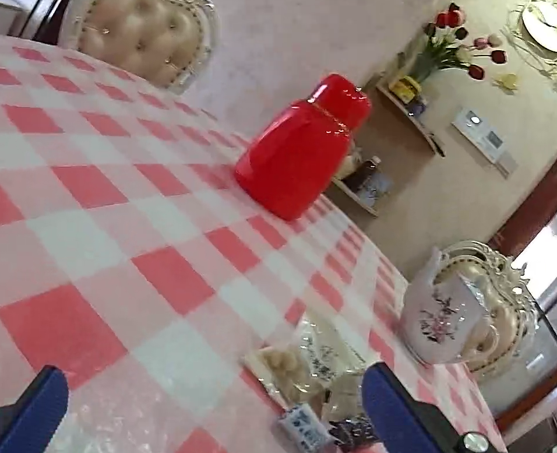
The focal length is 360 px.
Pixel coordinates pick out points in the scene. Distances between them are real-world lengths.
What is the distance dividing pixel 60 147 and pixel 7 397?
0.821 feet

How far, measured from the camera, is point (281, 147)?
0.52m

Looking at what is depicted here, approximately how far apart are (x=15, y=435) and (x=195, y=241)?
0.27 metres

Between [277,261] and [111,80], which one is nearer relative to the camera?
[277,261]

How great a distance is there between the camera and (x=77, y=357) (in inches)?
5.95

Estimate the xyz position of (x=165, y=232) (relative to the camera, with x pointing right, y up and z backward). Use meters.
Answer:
(-0.098, -0.005, -0.304)

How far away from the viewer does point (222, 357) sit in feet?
0.76

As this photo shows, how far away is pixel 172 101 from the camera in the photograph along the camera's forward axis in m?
0.72

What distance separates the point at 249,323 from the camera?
288 millimetres

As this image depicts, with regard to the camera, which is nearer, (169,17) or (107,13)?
(107,13)

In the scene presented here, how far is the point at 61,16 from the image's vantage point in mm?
1827

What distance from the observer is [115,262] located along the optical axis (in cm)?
22.8

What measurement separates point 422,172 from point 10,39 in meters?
1.42

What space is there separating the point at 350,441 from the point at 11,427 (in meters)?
0.23

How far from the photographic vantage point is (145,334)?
0.20 metres

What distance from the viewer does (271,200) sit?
0.54 metres

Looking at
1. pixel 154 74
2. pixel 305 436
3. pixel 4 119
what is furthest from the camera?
pixel 154 74

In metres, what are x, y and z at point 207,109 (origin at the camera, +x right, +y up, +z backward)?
(-0.266, 0.467, -1.349)

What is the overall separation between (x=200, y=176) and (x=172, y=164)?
1.76 inches

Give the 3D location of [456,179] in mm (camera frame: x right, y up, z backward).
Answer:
(745, 207, -1358)

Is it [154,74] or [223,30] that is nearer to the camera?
[154,74]

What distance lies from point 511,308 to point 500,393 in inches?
24.52

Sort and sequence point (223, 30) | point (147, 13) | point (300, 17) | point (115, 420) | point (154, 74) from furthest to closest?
point (223, 30)
point (300, 17)
point (154, 74)
point (147, 13)
point (115, 420)
